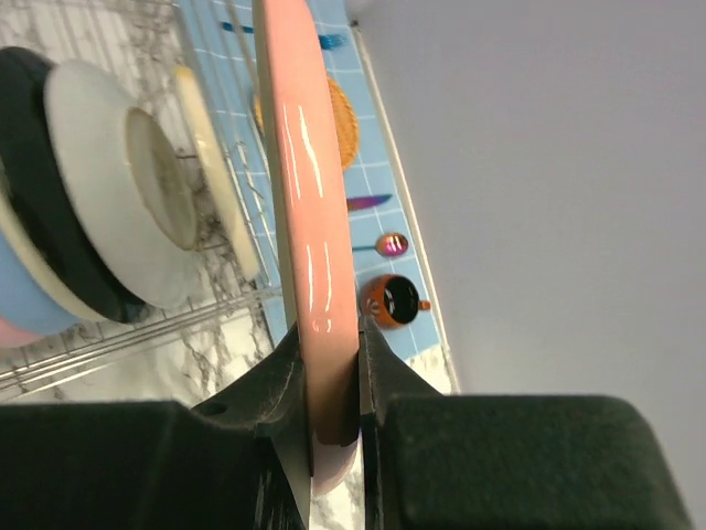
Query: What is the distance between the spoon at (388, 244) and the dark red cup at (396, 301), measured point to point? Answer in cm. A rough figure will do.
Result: around 10 cm
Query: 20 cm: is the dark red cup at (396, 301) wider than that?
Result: no
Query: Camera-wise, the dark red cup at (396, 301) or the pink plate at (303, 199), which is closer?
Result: the pink plate
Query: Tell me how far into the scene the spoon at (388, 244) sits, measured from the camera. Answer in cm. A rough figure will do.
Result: around 69 cm
